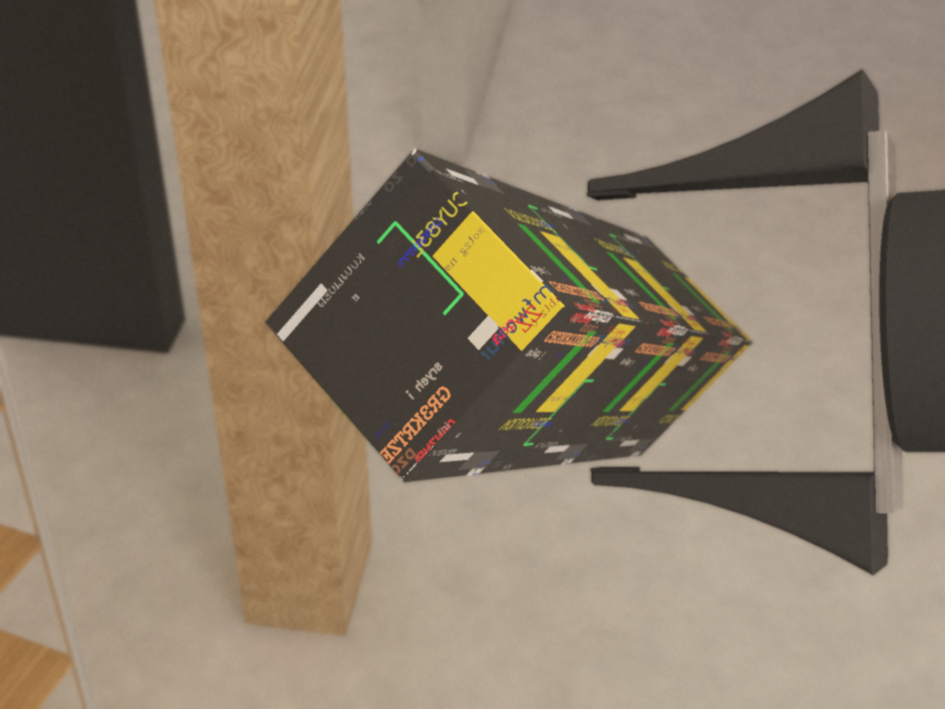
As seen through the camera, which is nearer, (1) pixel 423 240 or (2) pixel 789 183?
(1) pixel 423 240

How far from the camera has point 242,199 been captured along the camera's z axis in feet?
4.49

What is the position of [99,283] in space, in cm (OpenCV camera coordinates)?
(-53.8, -10.2, 209.9)

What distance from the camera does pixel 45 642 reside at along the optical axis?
5.745 ft

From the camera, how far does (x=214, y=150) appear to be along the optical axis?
1.34 metres

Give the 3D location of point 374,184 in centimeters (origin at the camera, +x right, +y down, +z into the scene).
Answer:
(-17.1, -29.6, 253.1)

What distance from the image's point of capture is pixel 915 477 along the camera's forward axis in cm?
197.6

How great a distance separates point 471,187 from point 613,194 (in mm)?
89

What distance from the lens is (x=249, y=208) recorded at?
54.04 inches

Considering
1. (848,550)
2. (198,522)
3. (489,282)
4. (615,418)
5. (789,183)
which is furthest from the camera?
(198,522)

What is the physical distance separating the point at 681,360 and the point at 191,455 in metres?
1.57

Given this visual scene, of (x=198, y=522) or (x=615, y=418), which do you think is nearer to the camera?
(x=615, y=418)

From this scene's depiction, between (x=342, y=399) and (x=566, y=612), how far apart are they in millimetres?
1436

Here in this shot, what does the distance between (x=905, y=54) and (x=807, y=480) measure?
2.66 meters

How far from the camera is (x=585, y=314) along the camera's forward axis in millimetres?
388

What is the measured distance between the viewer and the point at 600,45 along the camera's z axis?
2927mm

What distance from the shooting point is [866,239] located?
7.902 ft
